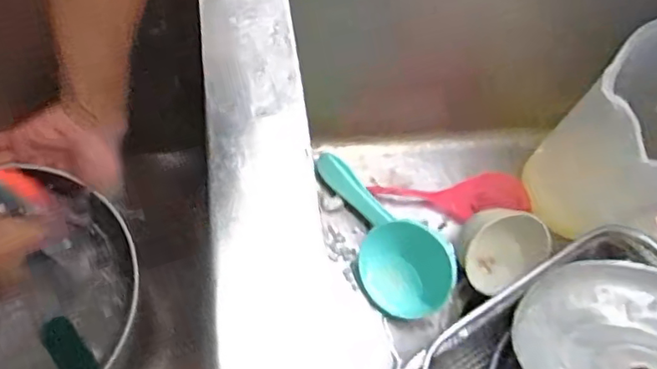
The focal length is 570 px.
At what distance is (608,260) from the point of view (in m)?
0.624

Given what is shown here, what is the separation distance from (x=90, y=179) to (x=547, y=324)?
45.5cm

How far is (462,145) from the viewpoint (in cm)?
71.4

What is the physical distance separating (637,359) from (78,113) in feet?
1.761

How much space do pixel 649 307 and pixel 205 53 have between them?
19.79 inches

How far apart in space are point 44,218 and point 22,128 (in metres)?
0.083

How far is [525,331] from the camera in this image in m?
0.584

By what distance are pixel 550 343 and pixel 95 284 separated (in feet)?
1.392

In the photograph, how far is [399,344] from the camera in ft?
1.960

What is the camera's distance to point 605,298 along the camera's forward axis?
620 mm

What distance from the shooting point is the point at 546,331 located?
0.586 metres

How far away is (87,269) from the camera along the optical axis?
0.468 metres

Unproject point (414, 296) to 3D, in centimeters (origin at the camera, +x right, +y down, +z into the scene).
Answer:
(8.3, 11.7, 61.2)

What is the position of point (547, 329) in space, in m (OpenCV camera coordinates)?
(0.202, 0.139, 0.587)

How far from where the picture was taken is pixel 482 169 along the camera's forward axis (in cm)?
69.4

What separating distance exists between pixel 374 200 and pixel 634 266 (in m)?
0.260

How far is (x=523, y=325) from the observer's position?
0.589 metres

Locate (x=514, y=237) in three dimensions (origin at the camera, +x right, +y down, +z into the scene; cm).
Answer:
(19.2, 5.7, 65.4)
